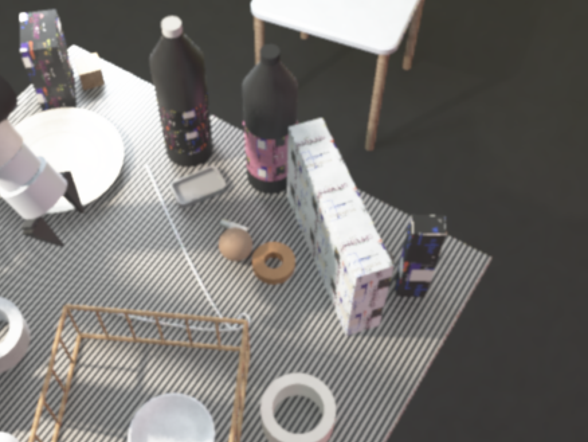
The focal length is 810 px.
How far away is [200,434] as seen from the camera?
47.16 inches

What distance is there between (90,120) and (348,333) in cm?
63.3

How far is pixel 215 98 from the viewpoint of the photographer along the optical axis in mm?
2723

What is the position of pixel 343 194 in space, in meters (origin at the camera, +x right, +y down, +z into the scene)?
(0.072, -0.040, 1.207)

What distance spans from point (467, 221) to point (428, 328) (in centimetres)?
122.2

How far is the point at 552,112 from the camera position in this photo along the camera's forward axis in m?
2.713

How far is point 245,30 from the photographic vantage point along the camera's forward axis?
114.11 inches

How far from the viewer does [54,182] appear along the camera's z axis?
1.060 metres

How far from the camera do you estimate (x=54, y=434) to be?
1.192 metres

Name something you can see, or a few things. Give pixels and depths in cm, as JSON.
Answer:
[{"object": "bowl", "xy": [171, 435], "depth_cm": 119.9}, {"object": "box", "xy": [337, 227], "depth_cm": 117.5}, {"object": "bottle", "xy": [181, 96], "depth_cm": 130.8}, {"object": "cube", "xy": [89, 71], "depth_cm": 153.3}]

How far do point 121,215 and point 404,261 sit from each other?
50.6 centimetres

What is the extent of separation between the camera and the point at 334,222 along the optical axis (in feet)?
3.872

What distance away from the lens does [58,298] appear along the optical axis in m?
1.322

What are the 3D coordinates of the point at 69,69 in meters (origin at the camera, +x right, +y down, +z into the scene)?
(-0.426, -0.287, 1.515)
